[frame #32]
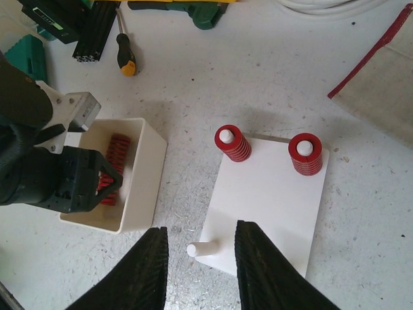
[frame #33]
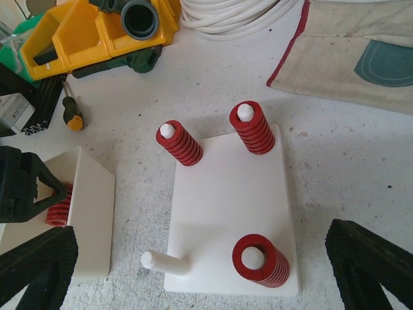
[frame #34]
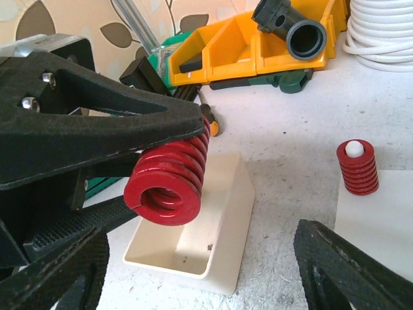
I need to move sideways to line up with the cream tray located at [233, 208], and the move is 37 mm right.
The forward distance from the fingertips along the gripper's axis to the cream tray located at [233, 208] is 145 mm.
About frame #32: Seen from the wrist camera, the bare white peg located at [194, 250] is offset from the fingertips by 2 mm left.
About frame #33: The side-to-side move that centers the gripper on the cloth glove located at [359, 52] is 169 mm right.
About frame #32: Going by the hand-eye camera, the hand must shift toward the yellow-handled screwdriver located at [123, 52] up.
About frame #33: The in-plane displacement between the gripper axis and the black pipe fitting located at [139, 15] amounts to 94 mm left and 71 mm up.
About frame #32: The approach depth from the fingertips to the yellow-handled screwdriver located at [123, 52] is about 416 mm.
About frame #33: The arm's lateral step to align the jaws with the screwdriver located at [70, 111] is 221 mm left.
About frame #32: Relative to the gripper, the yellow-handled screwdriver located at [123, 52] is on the left.
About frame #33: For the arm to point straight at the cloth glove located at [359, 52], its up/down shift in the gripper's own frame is 37 mm up.
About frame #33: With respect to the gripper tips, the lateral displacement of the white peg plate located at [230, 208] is 31 mm right.
